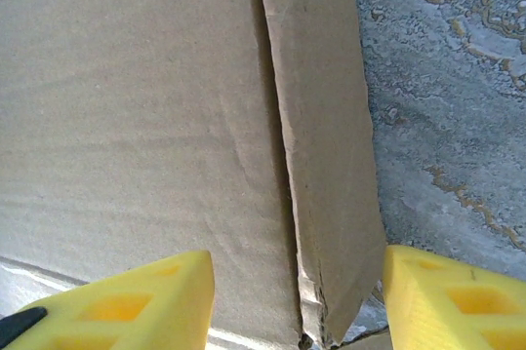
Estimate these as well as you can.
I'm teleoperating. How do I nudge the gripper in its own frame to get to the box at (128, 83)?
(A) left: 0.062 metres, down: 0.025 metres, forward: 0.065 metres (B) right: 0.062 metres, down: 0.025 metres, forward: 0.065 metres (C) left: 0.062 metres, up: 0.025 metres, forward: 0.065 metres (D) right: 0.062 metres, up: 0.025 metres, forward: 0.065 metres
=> C
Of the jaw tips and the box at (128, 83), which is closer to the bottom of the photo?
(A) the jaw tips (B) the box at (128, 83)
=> A
